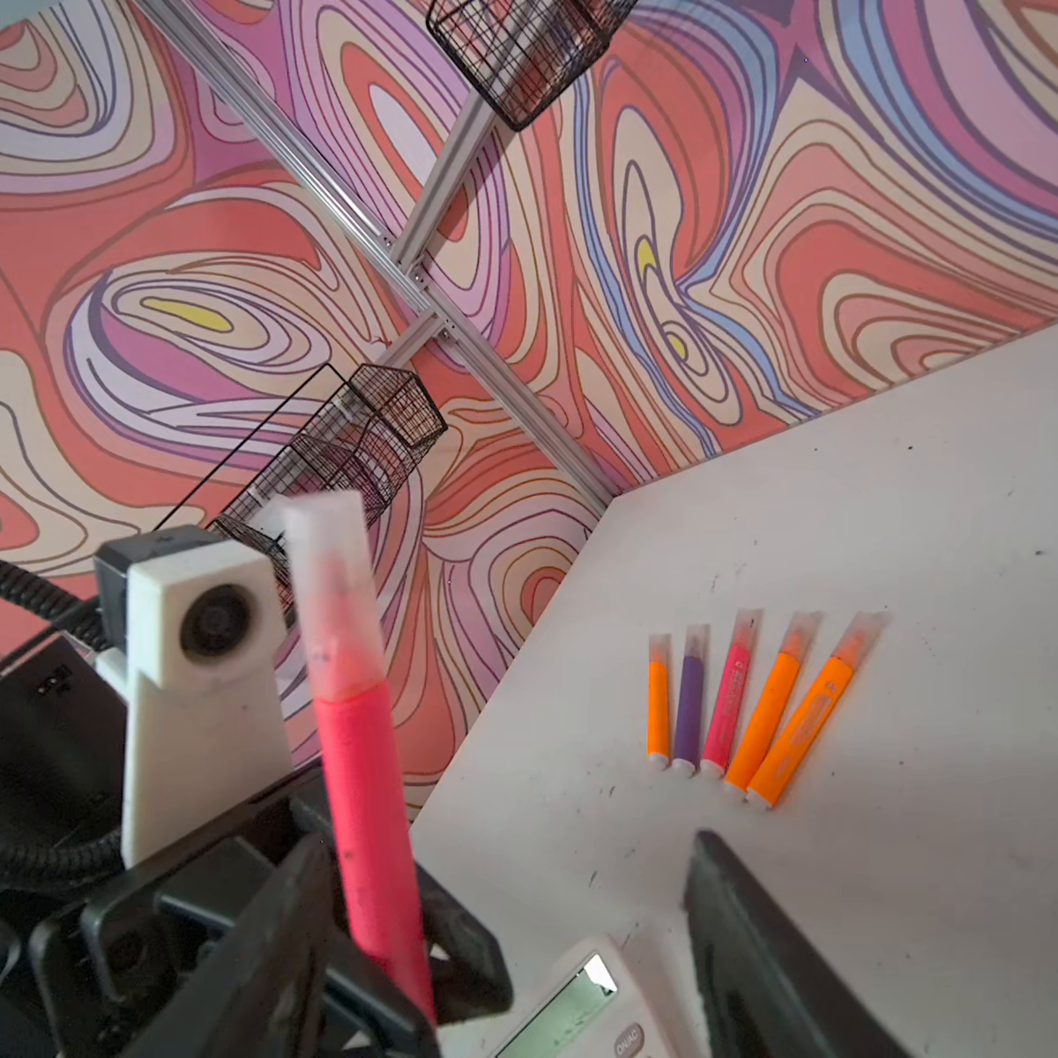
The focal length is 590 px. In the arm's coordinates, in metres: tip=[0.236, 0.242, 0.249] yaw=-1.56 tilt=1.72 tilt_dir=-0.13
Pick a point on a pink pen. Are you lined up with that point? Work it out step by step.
Pink pen: at (323, 519)
Where the gripper would land if lowered straight down: below the image
Offset right in the image ~ 0.008 m
Offset up in the image ~ 0.032 m
Image right, in the arm's axes = (cos(yaw), sin(yaw)) = (cos(-1.56), sin(-1.56)) = (0.011, -1.000)
Image up, in the arm's axes = (-sin(yaw), cos(yaw)) = (1.000, 0.011)
Move = offset right * image right + offset up * image up = 0.008 * (0.011, -1.000) + 0.032 * (1.000, 0.011) = (0.032, -0.008) m
New position = tip + move = (0.236, 0.242) + (0.032, -0.008) = (0.268, 0.234) m
Length of the move = sqrt(0.032**2 + (-0.008)**2) = 0.033 m
Lined up (within 0.02 m)? 0.033 >= 0.02, so no
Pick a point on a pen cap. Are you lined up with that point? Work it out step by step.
Pen cap: at (334, 589)
Where the gripper would land if lowered straight down: below the image
Offset right in the image ~ 0.001 m
Offset up in the image ~ 0.029 m
Image right, in the arm's axes = (cos(yaw), sin(yaw)) = (cos(-1.56), sin(-1.56)) = (0.011, -1.000)
Image up, in the arm's axes = (-sin(yaw), cos(yaw)) = (1.000, 0.011)
Move = offset right * image right + offset up * image up = 0.001 * (0.011, -1.000) + 0.029 * (1.000, 0.011) = (0.029, -0.001) m
New position = tip + move = (0.236, 0.242) + (0.029, -0.001) = (0.265, 0.241) m
Length of the move = sqrt(0.029**2 + (-0.001)**2) = 0.029 m
Lined up (within 0.02 m)? 0.029 >= 0.02, so no
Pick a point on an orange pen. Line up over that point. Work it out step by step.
Orange pen: at (834, 677)
Where the gripper would land if lowered straight down: below the image
Offset right in the image ~ 0.078 m
Offset up in the image ~ 0.249 m
Image right, in the arm's axes = (cos(yaw), sin(yaw)) = (cos(-1.56), sin(-1.56)) = (0.011, -1.000)
Image up, in the arm's axes = (-sin(yaw), cos(yaw)) = (1.000, 0.011)
Move = offset right * image right + offset up * image up = 0.078 * (0.011, -1.000) + 0.249 * (1.000, 0.011) = (0.250, -0.075) m
New position = tip + move = (0.236, 0.242) + (0.250, -0.075) = (0.486, 0.167) m
Length of the move = sqrt(0.250**2 + (-0.075)**2) = 0.261 m
Already lined up (within 0.02 m)? 0.261 >= 0.02, so no
